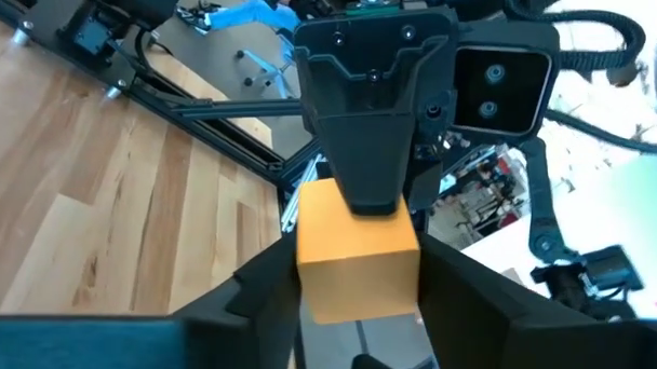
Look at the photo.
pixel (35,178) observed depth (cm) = 34
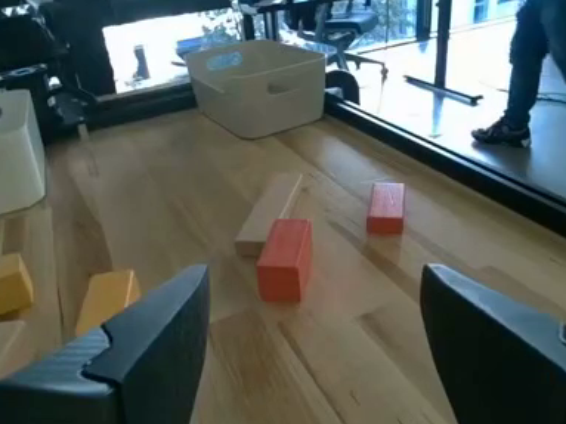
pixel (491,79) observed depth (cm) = 357
